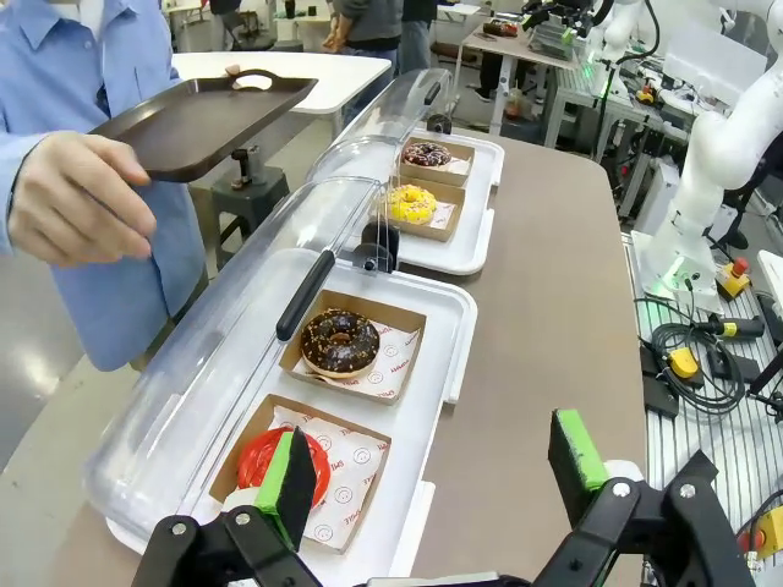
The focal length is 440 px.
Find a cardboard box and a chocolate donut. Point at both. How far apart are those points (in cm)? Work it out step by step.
Cardboard box: at (406, 321), depth: about 55.7 cm
Chocolate donut: at (340, 341), depth: about 51.8 cm
Difference in the image plane: about 8.2 cm
Depth difference = 55.7 - 51.8 = 3.9 cm
Total distance = sqrt(difference in the image plane^2 + depth difference^2) = sqrt(8.2^2 + 3.9^2) = 9.1 cm
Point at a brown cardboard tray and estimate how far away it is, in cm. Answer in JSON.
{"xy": [259, 422], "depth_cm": 44.3}
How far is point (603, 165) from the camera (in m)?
2.47
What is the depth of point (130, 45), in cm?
47.4
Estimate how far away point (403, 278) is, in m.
0.60
